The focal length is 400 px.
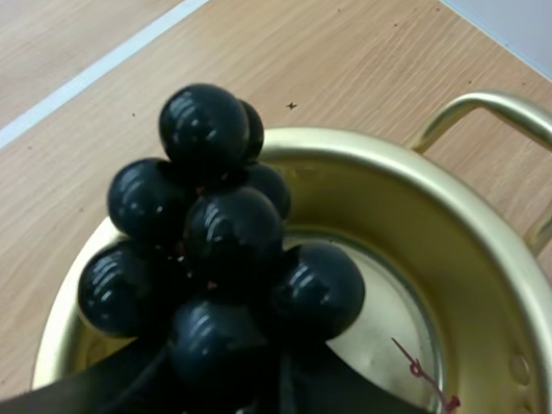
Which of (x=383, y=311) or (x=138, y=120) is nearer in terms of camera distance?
(x=383, y=311)

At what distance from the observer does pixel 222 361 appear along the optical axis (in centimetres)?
8.0

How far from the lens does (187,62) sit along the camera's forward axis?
256 mm

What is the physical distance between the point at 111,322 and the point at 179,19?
9.33 inches

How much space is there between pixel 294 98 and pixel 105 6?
0.15 metres

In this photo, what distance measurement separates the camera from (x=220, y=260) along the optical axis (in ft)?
0.28

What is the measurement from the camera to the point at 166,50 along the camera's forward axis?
26.1 centimetres

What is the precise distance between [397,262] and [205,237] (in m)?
0.12

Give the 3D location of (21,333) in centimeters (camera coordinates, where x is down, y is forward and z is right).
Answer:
(6.5, 20.8, -13.0)

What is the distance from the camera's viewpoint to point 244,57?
25.3cm

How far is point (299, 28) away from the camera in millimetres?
257

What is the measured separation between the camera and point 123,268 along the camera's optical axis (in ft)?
0.29

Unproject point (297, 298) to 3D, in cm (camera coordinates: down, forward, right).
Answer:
(1.9, 8.5, 0.5)

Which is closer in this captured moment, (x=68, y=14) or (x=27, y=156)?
(x=27, y=156)

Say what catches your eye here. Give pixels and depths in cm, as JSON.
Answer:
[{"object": "grapes", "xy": [224, 255], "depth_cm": 8.5}]

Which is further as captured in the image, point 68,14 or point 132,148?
point 68,14

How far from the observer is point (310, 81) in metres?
0.24

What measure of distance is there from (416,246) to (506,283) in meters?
0.05
